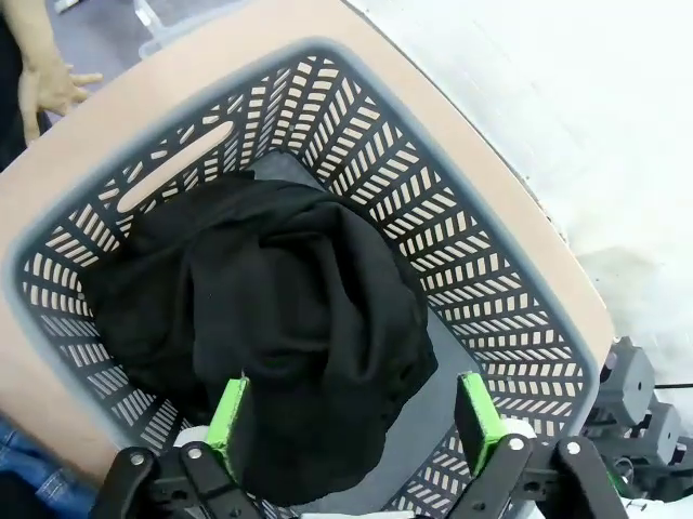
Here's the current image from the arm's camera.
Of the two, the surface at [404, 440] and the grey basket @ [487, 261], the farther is the surface at [404, 440].
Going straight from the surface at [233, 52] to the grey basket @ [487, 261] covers two hundred eighty-seven millimetres.
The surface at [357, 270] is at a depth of one hundred seventy-seven millimetres.
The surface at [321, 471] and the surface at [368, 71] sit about two hundred fifteen millimetres from each other.
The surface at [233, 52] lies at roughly three hundred twenty millimetres from the camera.
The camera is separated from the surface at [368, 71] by two hundred ten millimetres.
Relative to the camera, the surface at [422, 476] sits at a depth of two hundred eighty-eight millimetres.
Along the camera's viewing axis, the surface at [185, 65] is three hundred one millimetres out.
